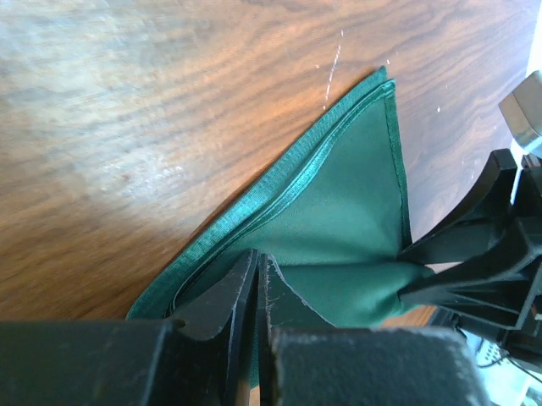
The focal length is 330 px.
Input: Distance of pixel 227,200 from camera < 20 centimeters? True or false?
Output: True
Input: distance camera the hemmed cloth located at 347,203
Use cm.
Output: 20.6
Input: Estimate the distance between the camera and pixel 122,220. Use cm.
Output: 10.6
Input: Of pixel 252,149 and pixel 175,128, which lies nearer to the camera?
Output: pixel 175,128
Input: Give me the range from the camera to pixel 146,103. Use cm.
Output: 10.3
Input: Please identify which of pixel 196,229 and pixel 268,187 is nearest the camera.
Output: pixel 196,229
Input: The hemmed cloth located at 347,203 is how far from pixel 196,229 in cm?
Output: 10.8
